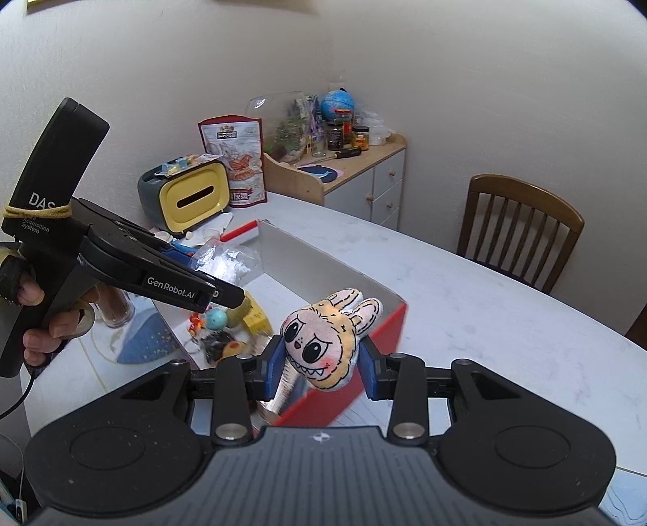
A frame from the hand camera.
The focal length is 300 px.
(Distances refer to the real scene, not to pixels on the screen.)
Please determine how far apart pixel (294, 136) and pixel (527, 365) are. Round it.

~88cm

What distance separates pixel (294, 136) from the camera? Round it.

Somewhere near 90cm.

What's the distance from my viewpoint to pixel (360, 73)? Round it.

Approximately 104cm.

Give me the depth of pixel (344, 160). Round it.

Around 93cm.

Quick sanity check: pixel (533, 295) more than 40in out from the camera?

nope

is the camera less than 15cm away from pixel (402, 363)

yep

